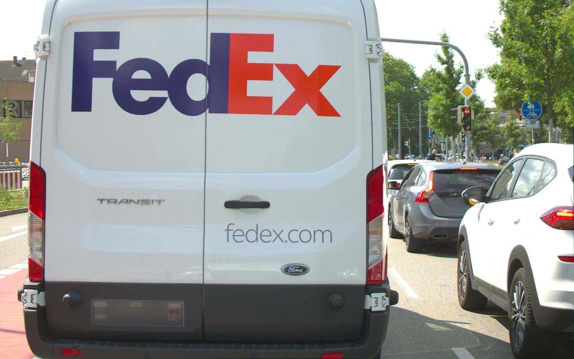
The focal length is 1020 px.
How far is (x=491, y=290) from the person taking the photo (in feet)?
30.9

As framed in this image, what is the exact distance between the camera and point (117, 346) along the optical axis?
5.21 m

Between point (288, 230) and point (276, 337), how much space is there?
1.80 feet

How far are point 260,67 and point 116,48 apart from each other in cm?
76

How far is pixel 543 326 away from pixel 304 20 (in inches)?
126

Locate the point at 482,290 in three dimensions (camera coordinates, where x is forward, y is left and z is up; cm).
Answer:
(991, -190, -110)

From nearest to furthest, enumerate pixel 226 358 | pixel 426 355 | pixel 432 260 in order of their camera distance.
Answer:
pixel 226 358, pixel 426 355, pixel 432 260

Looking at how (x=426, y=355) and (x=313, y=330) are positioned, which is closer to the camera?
(x=313, y=330)

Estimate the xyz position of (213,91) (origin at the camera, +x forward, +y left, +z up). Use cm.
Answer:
(535, 38, 44)

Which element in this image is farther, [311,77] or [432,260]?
[432,260]

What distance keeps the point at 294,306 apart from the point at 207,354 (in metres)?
0.51

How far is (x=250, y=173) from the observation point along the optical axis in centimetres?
530

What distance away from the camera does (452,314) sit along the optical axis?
399 inches

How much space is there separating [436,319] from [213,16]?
535cm

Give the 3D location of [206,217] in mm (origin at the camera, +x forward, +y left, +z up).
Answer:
(5315, 407, -213)

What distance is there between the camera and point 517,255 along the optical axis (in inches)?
323

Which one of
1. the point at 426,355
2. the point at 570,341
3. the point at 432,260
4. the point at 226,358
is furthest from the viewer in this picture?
the point at 432,260

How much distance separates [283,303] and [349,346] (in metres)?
0.40

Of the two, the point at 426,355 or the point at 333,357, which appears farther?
the point at 426,355

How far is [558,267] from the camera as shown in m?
7.01

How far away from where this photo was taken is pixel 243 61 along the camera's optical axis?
5.38m

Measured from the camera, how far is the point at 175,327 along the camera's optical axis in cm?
527

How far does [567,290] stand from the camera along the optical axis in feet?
22.9
